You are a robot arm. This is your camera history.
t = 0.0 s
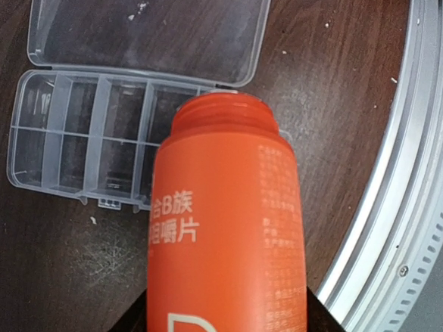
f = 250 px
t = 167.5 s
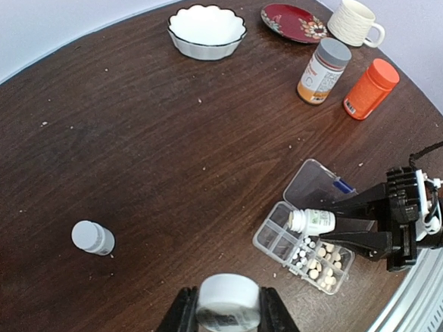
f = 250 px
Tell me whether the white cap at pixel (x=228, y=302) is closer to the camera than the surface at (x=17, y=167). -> Yes.
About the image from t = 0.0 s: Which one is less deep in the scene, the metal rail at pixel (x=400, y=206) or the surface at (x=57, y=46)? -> The surface at (x=57, y=46).
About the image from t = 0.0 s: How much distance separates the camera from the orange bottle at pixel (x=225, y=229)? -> 2.3in.
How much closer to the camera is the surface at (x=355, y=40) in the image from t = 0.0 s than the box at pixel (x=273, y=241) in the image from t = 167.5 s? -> 5.6in.
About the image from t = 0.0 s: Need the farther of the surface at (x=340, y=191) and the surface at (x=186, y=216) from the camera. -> The surface at (x=340, y=191).
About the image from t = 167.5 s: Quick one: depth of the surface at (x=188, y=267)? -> 10.9in.
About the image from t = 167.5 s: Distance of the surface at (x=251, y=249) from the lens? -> 11.6in.
